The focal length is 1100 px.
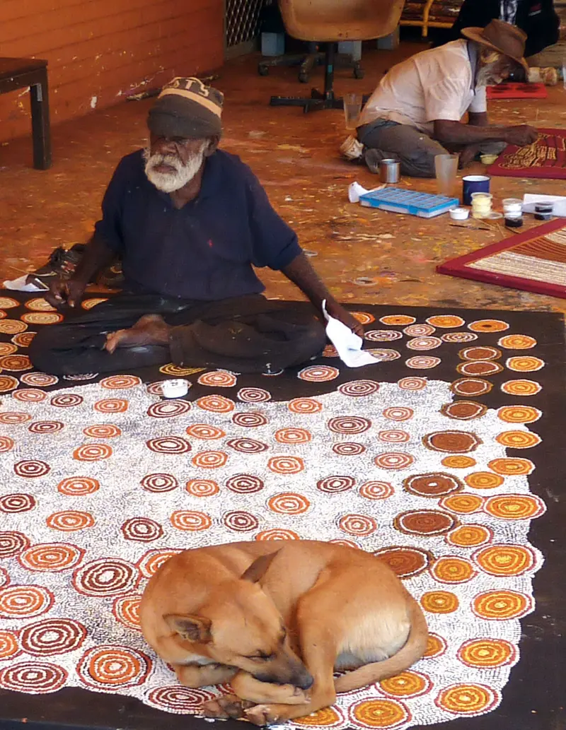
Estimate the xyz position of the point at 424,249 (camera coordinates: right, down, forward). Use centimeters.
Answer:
(65, -53, 504)

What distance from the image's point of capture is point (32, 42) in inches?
280

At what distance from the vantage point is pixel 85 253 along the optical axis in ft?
12.7

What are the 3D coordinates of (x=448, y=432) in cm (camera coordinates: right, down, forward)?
(48, 20, 322)

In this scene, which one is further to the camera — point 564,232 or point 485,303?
point 564,232

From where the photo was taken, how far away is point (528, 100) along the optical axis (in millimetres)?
8578

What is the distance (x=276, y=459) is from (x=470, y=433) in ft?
1.92

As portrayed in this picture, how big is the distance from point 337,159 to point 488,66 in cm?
118

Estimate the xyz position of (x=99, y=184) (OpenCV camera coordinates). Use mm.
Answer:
(-1032, -1018, 6188)

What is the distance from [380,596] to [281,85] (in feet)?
25.1

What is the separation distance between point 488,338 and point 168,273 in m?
1.16

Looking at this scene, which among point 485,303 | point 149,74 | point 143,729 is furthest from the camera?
point 149,74

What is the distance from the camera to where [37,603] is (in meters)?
2.41

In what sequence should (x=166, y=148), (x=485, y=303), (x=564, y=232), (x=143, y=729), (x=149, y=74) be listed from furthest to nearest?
(x=149, y=74), (x=564, y=232), (x=485, y=303), (x=166, y=148), (x=143, y=729)

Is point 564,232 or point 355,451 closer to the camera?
point 355,451

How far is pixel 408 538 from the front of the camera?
265 cm

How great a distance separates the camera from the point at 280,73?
969 centimetres

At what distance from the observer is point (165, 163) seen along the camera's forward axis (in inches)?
139

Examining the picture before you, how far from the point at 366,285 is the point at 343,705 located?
2.73 metres

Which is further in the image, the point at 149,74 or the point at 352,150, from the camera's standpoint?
the point at 149,74

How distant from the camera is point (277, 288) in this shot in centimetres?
458

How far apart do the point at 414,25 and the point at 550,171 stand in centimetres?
537

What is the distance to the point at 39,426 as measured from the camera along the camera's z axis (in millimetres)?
3283
